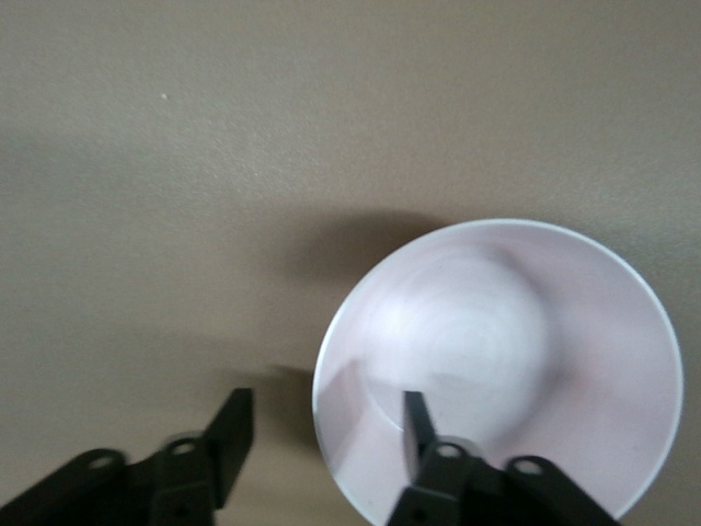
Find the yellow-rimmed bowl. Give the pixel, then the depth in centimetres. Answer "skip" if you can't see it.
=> skip
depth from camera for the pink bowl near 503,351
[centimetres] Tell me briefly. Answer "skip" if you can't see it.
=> I'd estimate 18.1 cm.
